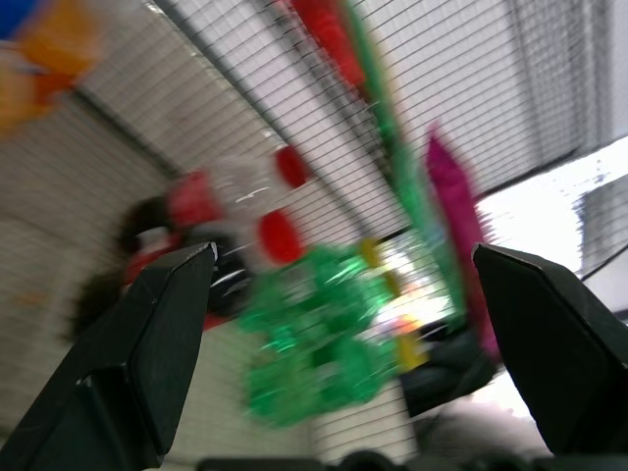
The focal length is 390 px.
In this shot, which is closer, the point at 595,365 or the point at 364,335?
the point at 595,365

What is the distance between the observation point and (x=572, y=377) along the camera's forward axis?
6.6cm

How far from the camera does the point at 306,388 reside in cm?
33.7

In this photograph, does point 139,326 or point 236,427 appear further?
point 236,427

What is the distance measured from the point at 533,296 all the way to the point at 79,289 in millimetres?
274

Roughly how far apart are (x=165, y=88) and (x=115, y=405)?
38.7 cm

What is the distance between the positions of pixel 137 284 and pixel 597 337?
82mm

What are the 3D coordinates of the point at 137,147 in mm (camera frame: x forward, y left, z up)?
(378, 173, 88)

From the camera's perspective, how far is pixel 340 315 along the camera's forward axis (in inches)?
14.08

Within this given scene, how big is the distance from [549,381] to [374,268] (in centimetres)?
28.9

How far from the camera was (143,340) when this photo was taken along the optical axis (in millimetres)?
64

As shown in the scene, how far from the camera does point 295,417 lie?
35.8 centimetres

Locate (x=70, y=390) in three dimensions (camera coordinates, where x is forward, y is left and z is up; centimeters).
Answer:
(5.6, 3.6, -2.2)

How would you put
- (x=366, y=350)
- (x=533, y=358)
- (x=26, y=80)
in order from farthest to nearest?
(x=366, y=350) → (x=26, y=80) → (x=533, y=358)

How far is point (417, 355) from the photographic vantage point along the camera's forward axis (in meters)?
0.331

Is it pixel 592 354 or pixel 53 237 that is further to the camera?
pixel 53 237

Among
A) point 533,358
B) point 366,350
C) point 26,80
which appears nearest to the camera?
point 533,358

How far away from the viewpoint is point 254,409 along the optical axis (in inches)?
14.14

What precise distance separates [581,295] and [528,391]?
23 mm

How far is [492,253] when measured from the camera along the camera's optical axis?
96mm

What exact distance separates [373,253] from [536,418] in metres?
0.287

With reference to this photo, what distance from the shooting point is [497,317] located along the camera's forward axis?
94mm

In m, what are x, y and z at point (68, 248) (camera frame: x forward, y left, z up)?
(0.266, 0.171, -0.008)
